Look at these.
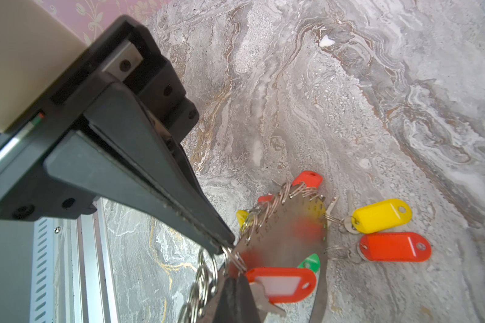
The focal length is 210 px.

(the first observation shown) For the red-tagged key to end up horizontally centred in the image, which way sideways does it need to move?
Left.
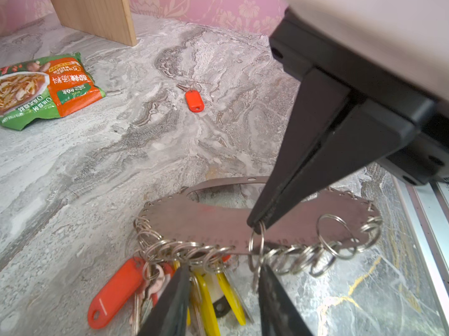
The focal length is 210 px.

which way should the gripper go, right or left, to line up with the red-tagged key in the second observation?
Left.
